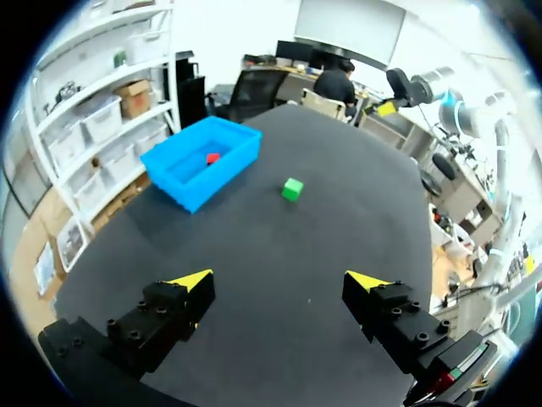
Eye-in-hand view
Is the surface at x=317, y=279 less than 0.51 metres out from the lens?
Yes
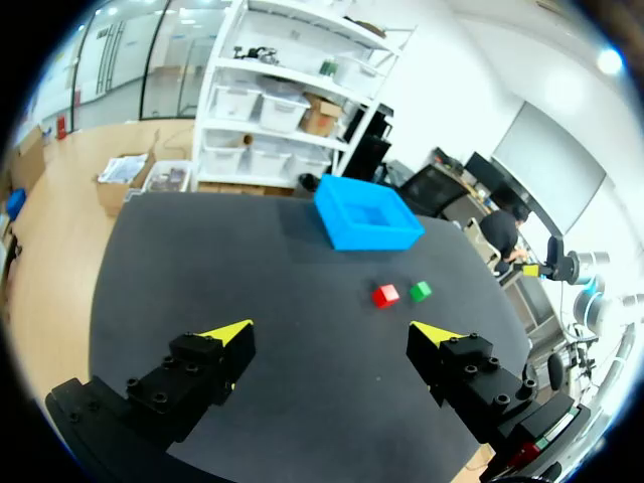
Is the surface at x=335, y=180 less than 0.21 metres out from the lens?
No
